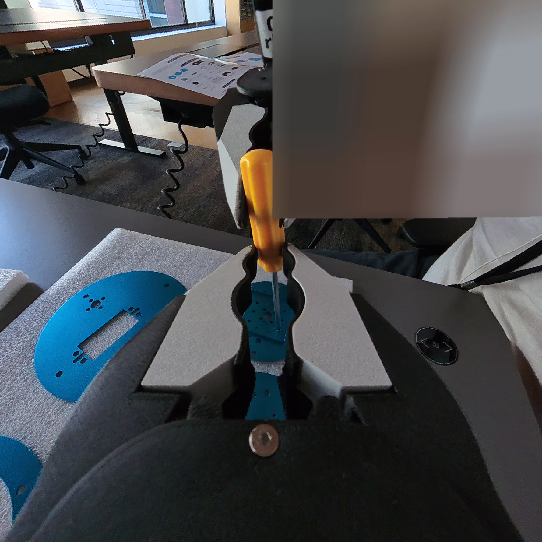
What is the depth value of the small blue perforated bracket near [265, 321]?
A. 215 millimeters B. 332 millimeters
A. 215 millimeters
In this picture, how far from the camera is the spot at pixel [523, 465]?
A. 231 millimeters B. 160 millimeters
B. 160 millimeters
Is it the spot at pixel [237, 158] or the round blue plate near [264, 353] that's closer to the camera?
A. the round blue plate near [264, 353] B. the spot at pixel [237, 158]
B. the spot at pixel [237, 158]
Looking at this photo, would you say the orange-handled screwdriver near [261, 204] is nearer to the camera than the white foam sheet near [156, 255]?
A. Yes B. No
A. Yes
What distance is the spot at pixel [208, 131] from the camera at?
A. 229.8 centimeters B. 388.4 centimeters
A. 229.8 centimeters
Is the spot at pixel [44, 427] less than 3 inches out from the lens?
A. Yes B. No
B. No
